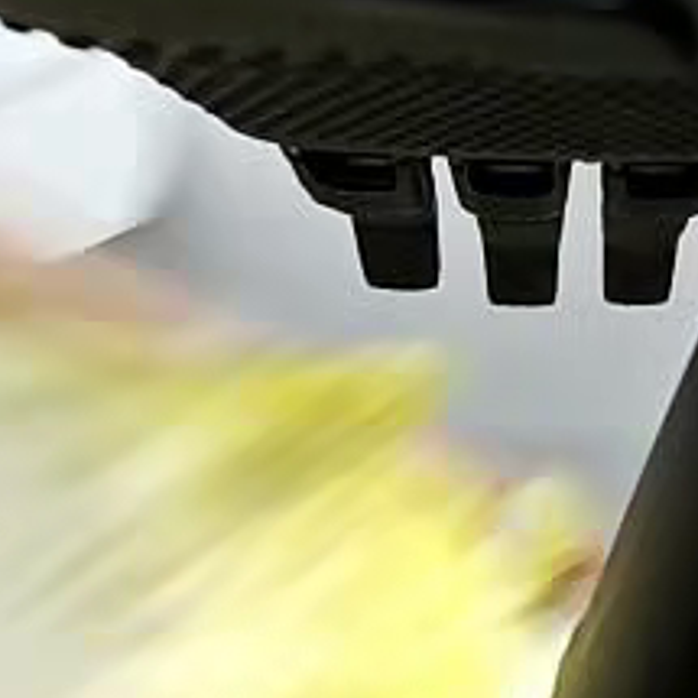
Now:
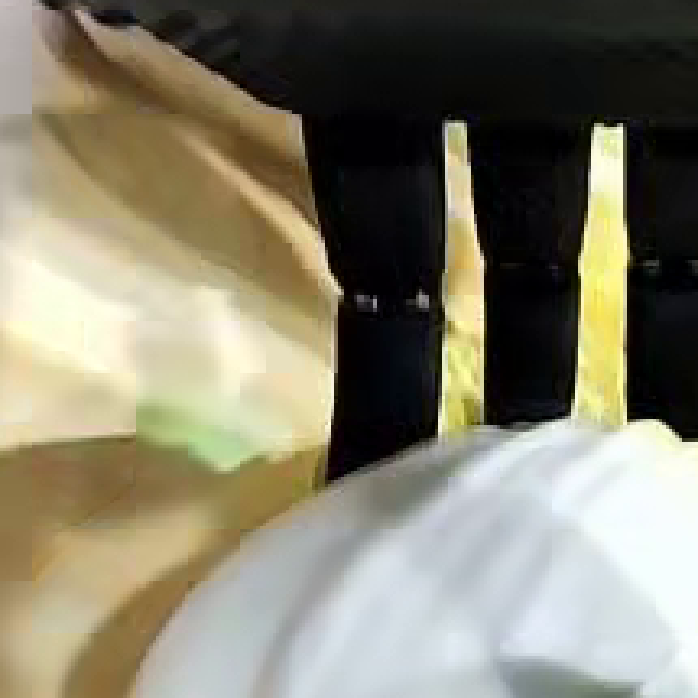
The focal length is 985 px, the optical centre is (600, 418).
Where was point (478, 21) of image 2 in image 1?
on the gripper
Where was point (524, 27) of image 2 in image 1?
on the gripper
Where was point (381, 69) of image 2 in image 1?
on the gripper
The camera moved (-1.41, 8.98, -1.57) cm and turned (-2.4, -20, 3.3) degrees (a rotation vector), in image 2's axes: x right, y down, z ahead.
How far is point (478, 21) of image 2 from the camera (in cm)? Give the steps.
In image 1: it moves with the camera, so can't triangulate
Depth ≈ 6.2 cm
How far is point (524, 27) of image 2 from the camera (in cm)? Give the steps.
In image 1: it moves with the camera, so can't triangulate
Depth ≈ 6.3 cm
